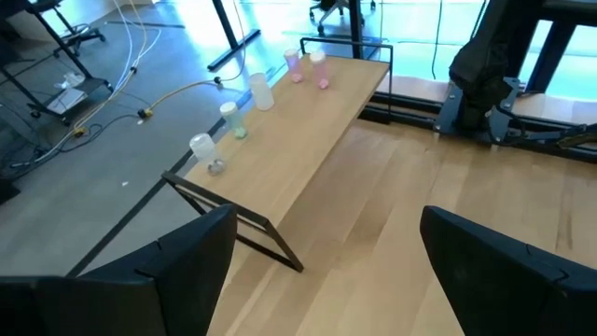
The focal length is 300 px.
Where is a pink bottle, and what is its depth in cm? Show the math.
Pixel: (291, 54)
Opposite edges: (289, 50), (299, 81)
Size in pixels = sqrt((299 - 289)^2 + (81 - 50)^2) = 33 px
Real size ≈ 6.1 cm
Depth = focal length * real size / size in pixels = 300 * 6.1 / 33 = 55.5 cm
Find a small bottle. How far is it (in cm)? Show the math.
Pixel: (229, 110)
Opposite edges: (225, 102), (243, 138)
Size in pixels = sqrt((243 - 225)^2 + (138 - 102)^2) = 40 px
Real size ≈ 6.6 cm
Depth = focal length * real size / size in pixels = 300 * 6.6 / 40 = 49.5 cm
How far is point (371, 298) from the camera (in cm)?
44.4
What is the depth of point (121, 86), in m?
3.05
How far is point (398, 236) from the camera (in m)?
0.50
